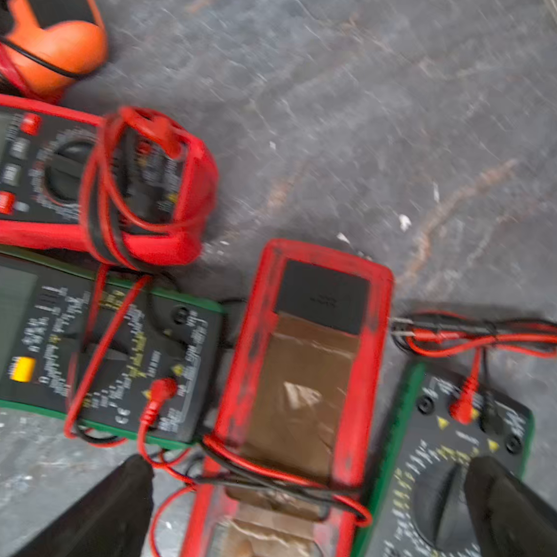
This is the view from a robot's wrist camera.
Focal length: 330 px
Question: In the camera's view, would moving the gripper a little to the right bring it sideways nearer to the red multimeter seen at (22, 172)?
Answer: No

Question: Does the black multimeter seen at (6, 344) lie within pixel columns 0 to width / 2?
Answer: Yes

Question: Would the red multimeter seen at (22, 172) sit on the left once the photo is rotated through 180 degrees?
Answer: No

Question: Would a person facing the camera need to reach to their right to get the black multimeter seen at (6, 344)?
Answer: Yes

